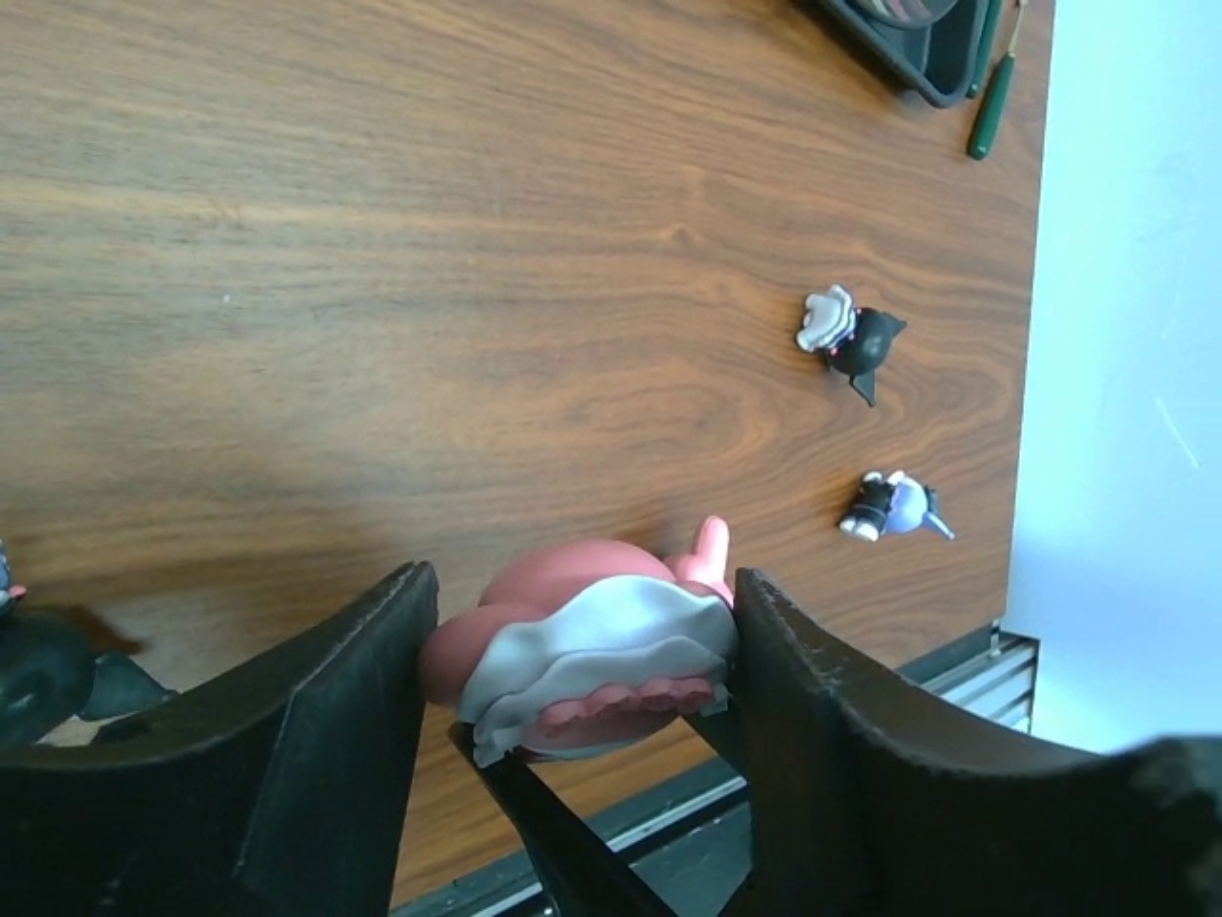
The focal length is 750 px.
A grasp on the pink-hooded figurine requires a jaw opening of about 0.04 m.
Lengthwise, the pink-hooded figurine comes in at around 0.05 m.
